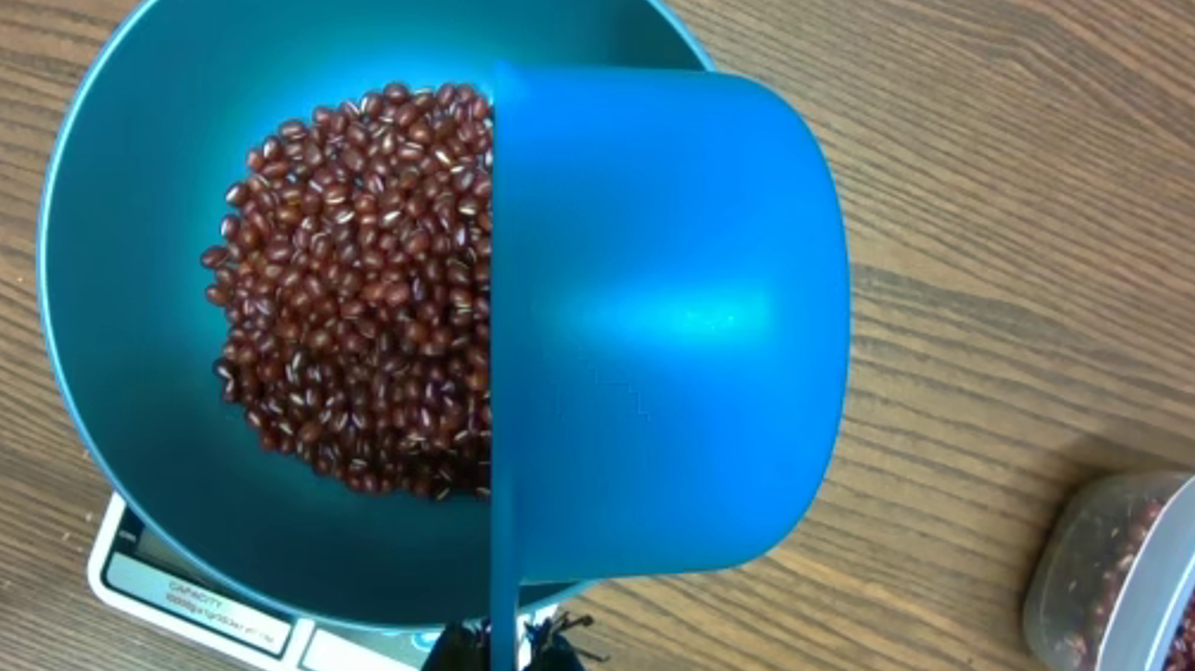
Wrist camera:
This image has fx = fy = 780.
The estimated length of the small bright blue plastic scoop near [662, 322] is 6.8 centimetres.
Out of the round deep teal-blue bowl near [103, 248] and the small bright blue plastic scoop near [662, 322], the one further from the camera is the round deep teal-blue bowl.
The real width of the small bright blue plastic scoop near [662, 322] is roughly 4.4 centimetres.
